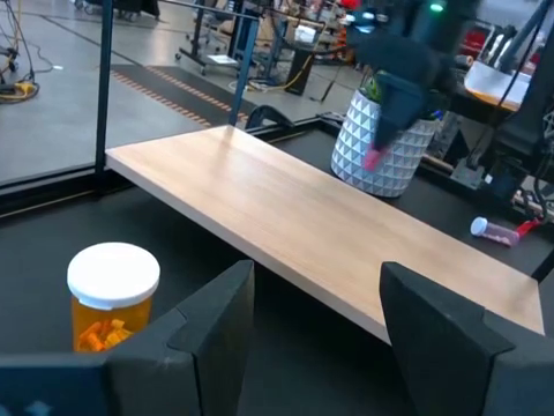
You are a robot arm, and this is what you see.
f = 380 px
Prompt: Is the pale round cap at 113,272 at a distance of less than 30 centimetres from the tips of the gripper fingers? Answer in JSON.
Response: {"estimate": true}

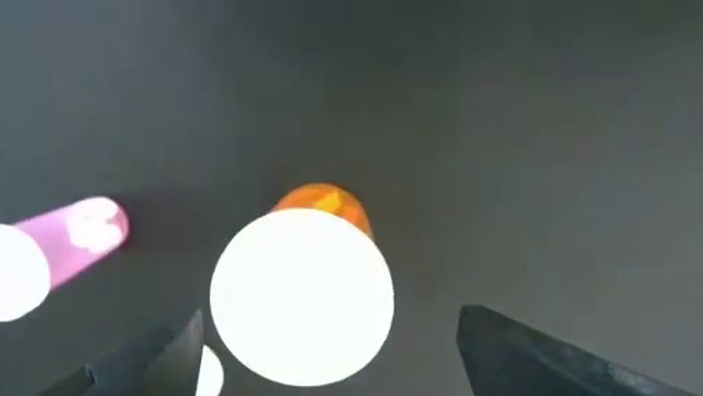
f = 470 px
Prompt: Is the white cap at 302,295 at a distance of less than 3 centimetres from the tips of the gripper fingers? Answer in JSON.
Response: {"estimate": true}

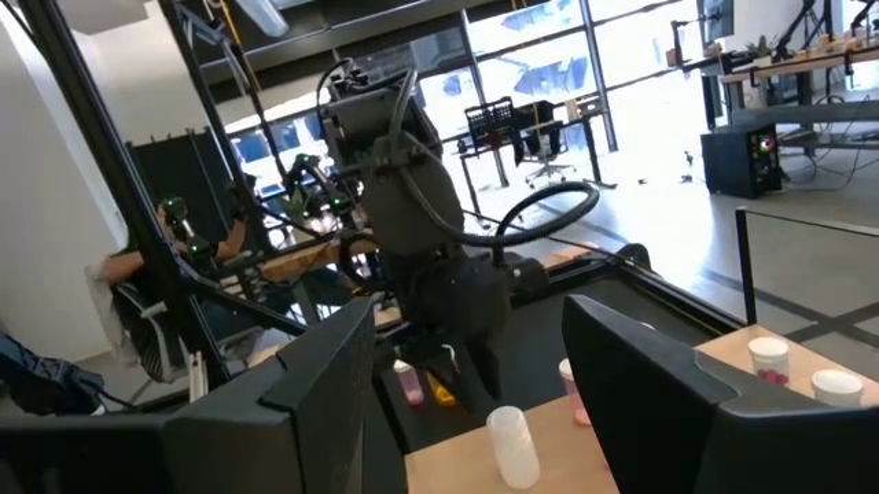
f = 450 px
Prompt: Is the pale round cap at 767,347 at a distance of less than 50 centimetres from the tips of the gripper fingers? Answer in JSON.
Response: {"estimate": true}

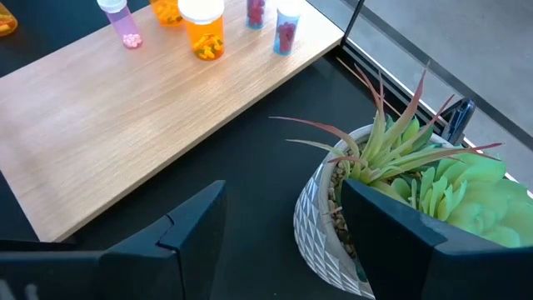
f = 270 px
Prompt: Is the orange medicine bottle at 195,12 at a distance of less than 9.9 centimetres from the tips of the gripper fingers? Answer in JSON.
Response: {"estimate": false}

